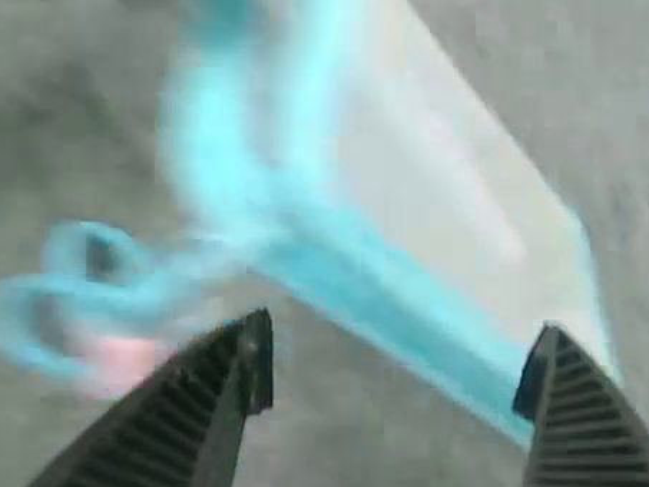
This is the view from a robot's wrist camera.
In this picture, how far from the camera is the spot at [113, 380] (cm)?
23.2cm

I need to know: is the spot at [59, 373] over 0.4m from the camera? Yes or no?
no

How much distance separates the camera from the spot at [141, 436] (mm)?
95mm

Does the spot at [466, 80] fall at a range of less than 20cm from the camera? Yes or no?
no

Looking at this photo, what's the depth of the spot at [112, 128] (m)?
0.244m

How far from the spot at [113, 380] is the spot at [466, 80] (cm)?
21.4cm

